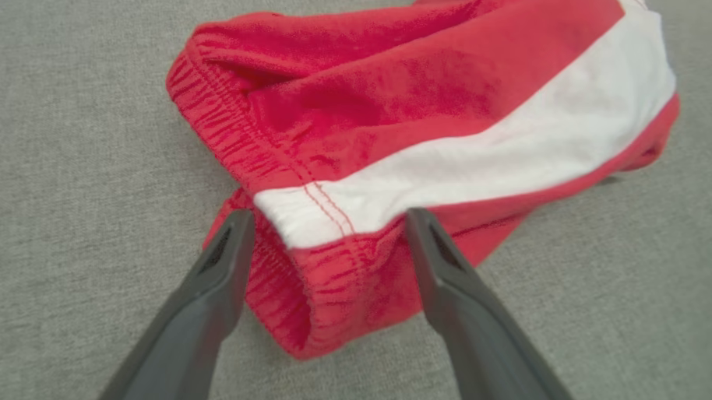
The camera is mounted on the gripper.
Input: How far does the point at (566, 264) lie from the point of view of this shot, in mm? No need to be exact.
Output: Roughly 164 mm.
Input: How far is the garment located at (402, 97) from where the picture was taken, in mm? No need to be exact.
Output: Roughly 132 mm.
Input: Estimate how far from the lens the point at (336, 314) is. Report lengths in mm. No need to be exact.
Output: Roughly 102 mm.
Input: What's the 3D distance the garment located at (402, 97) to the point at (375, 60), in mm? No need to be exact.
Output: Roughly 16 mm.
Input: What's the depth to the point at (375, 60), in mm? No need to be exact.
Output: Roughly 129 mm.
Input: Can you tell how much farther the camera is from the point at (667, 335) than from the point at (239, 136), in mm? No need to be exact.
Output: Roughly 33 mm.
